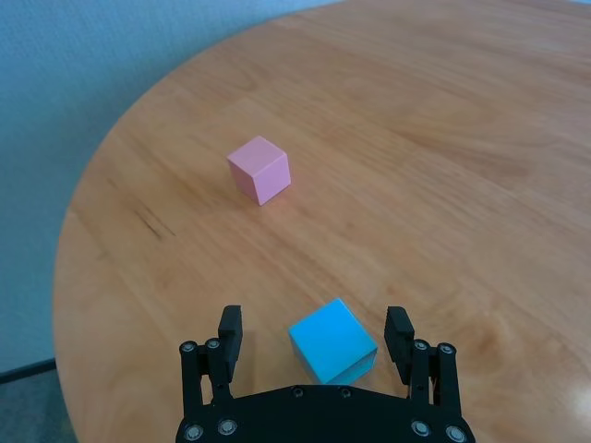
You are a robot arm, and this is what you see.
Query: Straight-line distance, the point at x=133, y=402 to the pink cube at x=259, y=170 (millimetres)?
Result: 151
Query: Distance of the pink cube at x=259, y=170 from the lens (millimetres)?
Result: 239
Query: Where along the depth axis is the point at x=228, y=113, counting from the camera (millimetres)?
Result: 335
Query: Let me know the depth of the point at x=147, y=412. Give it in millimetres.
Result: 181
Query: Looking from the camera, how much further away is the point at x=93, y=91 than the point at x=251, y=227 (millimetres)?
Result: 221
Query: Distance of the point at x=422, y=73 from the lens (millimetres)?
Result: 344
